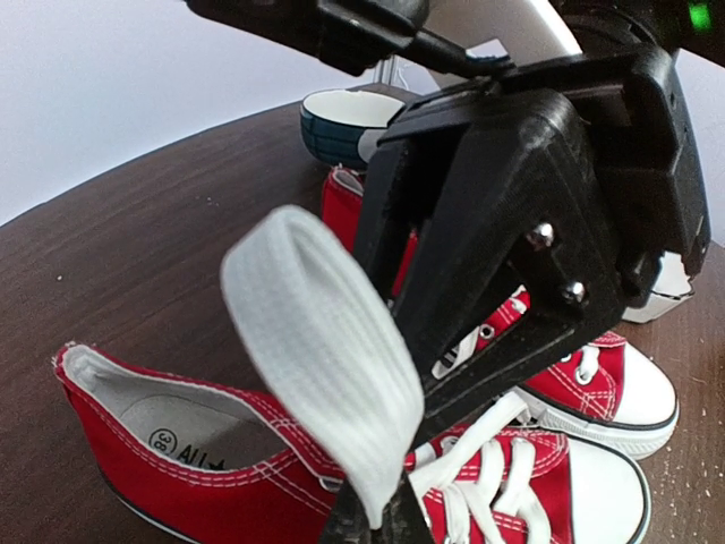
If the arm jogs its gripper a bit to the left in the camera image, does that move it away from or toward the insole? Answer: toward
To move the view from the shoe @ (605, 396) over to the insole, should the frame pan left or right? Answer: left
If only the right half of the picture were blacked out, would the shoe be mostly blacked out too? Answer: yes
